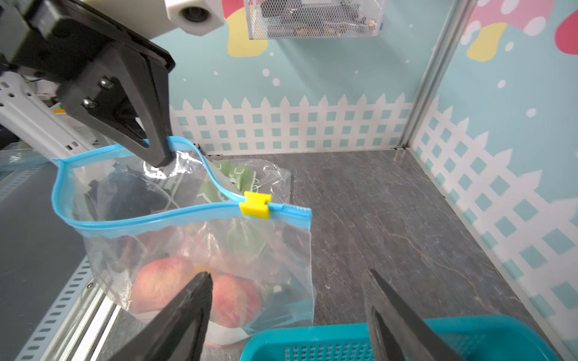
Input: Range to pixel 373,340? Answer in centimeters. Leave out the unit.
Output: 8.2
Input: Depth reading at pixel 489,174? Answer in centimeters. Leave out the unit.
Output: 44.6
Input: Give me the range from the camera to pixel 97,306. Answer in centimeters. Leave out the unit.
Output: 36.2
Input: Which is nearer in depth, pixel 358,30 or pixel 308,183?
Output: pixel 358,30
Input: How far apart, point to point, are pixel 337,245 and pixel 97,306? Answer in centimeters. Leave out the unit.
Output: 46.3
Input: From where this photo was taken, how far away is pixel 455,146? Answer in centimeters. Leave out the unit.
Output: 53.1
